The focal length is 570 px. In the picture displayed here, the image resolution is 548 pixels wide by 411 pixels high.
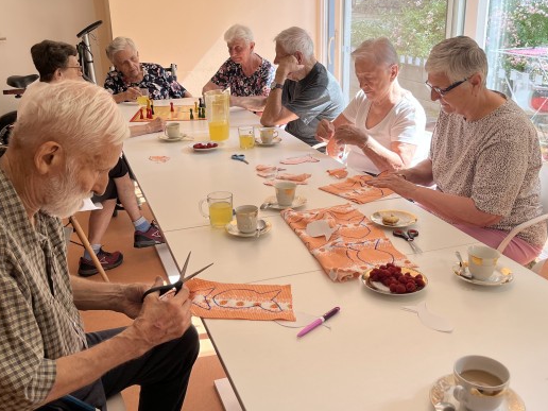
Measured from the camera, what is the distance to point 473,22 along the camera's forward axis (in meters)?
3.62

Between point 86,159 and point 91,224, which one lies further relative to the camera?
point 91,224

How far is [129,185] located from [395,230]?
2197 millimetres

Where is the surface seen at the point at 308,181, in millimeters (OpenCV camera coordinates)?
(136, -97, 2258)

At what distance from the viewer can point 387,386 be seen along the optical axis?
1053 millimetres

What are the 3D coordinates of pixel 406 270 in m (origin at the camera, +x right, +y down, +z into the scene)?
(0.33, 0.16, 1.45)

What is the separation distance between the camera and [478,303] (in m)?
1.33

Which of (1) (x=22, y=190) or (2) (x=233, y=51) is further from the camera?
(2) (x=233, y=51)

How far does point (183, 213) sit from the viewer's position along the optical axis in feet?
6.30

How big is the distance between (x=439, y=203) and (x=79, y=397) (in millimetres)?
1307

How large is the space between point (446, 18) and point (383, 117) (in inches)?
59.2

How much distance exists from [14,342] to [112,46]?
3375 millimetres

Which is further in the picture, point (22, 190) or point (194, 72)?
point (194, 72)

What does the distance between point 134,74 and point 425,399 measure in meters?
3.60

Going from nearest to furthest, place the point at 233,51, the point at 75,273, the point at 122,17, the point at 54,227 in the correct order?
1. the point at 54,227
2. the point at 75,273
3. the point at 233,51
4. the point at 122,17

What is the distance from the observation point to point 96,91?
122cm

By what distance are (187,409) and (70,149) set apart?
1305 millimetres

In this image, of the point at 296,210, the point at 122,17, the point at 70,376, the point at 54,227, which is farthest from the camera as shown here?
the point at 122,17

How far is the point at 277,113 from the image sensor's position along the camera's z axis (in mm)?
3294

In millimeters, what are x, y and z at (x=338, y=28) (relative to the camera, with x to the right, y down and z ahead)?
(626, -1729, 5555)

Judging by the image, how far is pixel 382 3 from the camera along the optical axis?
4.76 m

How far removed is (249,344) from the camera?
1.19 meters

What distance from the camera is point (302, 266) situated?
1.53 metres
